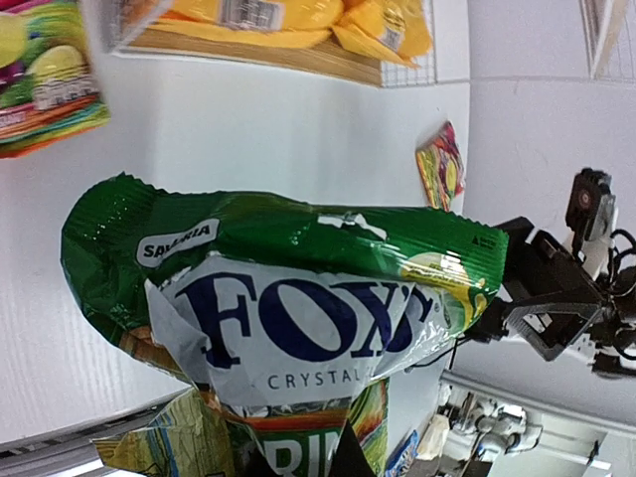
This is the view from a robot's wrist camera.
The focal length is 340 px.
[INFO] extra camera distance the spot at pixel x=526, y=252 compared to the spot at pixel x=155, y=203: 17.0 cm
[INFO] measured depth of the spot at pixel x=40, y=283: 15.1 cm
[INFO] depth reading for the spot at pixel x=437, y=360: 75.6 cm
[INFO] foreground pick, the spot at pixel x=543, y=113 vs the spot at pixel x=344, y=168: the spot at pixel x=344, y=168
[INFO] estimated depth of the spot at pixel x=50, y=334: 15.7 cm
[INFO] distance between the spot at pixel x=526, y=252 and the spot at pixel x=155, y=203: 29.9 cm
